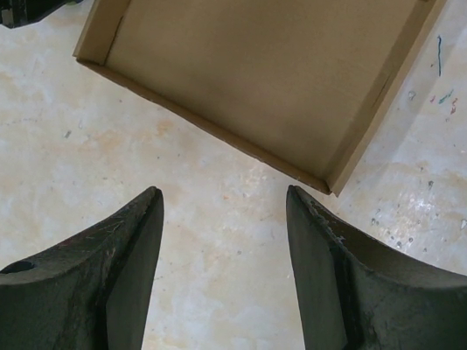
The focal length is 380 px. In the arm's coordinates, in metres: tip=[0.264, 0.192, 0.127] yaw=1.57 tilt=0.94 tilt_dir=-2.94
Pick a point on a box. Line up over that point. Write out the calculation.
Box: at (258, 26)
Going straight down, the gripper lands at: (270, 179)
Error right in the image ≈ -0.007 m
Error up in the image ≈ 0.105 m
Image right, in the arm's axes = (cos(yaw), sin(yaw)) = (cos(1.57), sin(1.57)) = (0.001, 1.000)
Image up, in the arm's axes = (-sin(yaw), cos(yaw)) = (-1.000, 0.001)
Move = error right × image right + error up × image up = -0.007 × (0.001, 1.000) + 0.105 × (-1.000, 0.001) = (-0.105, -0.007) m
Target = tip + move = (0.264, 0.192) + (-0.105, -0.007) = (0.159, 0.185) m
Distance to move = √((-0.105)² + (-0.007)²) = 0.105 m
Lined up already (within 0.02 m)? 0.105 ≥ 0.02, so no
